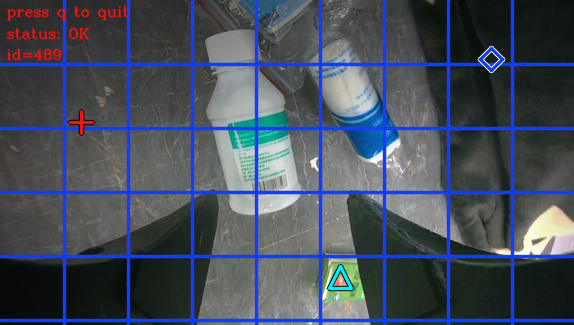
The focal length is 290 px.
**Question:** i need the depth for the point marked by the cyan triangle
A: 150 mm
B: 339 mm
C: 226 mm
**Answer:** C

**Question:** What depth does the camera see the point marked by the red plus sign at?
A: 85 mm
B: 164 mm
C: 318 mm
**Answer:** B

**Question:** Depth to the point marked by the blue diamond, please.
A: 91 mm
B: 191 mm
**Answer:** B

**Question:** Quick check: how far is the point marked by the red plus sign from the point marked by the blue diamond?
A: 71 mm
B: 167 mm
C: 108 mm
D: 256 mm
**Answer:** D

